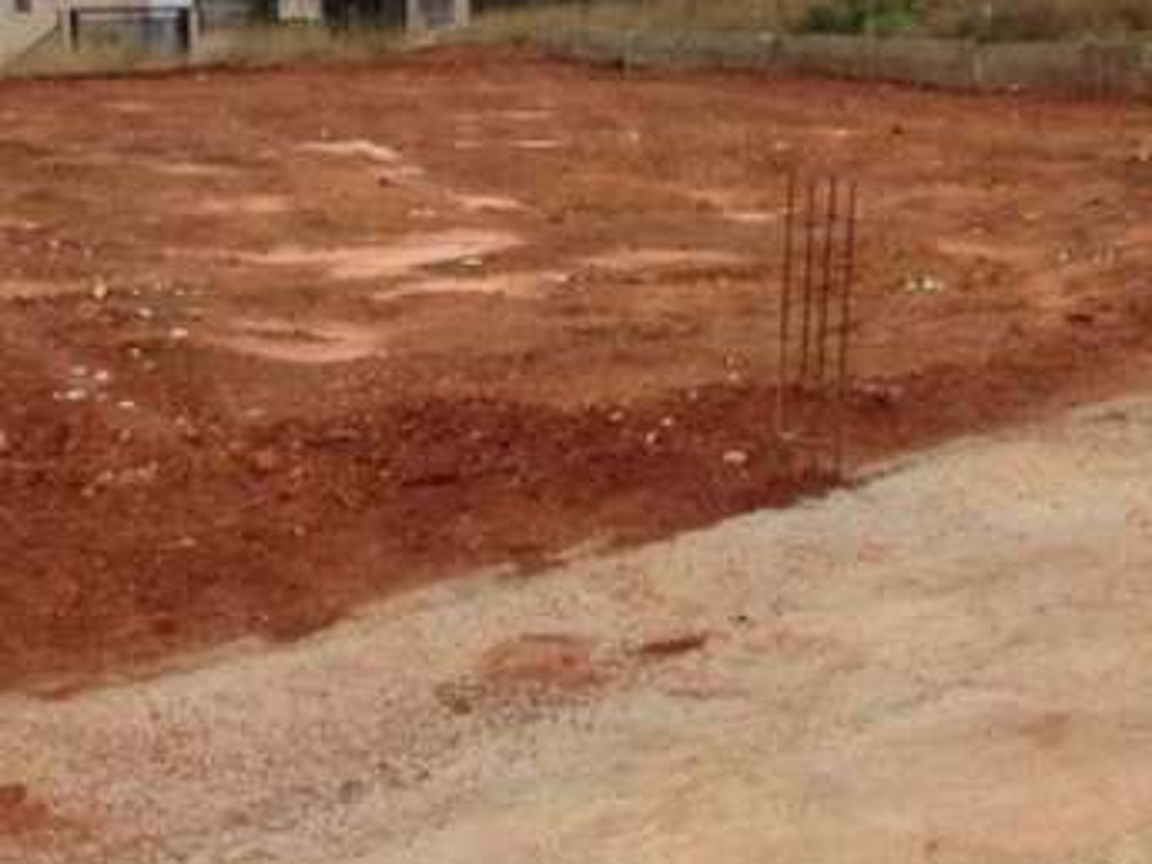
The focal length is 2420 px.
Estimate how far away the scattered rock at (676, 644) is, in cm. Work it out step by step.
Edges: (633, 653), (708, 636)
Real size ≈ 18.7 cm
Size in the image = √((708 - 633)² + (653 - 636)²) = 77 px
Depth = focal length × real size / size in the image = 2420 × 18.7 / 77 = 587.7 cm
